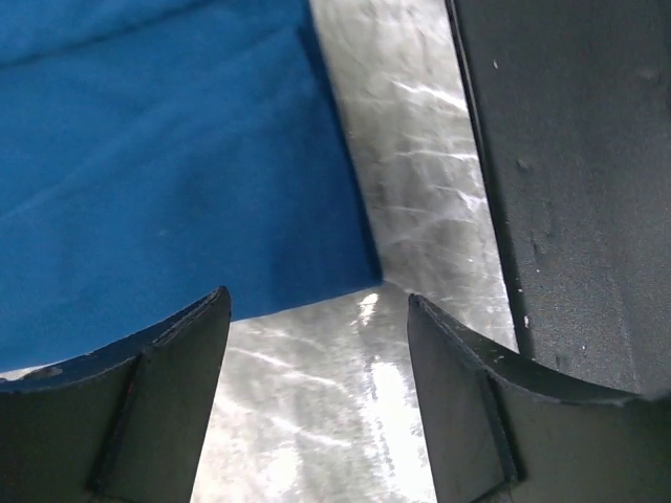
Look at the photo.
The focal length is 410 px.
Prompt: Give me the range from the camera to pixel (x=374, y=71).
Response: 17.7 cm.

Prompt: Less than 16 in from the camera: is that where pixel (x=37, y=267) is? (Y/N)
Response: Y.

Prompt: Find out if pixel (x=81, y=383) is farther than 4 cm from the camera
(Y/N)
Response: Y.

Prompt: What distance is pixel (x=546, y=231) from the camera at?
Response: 16.2 cm.

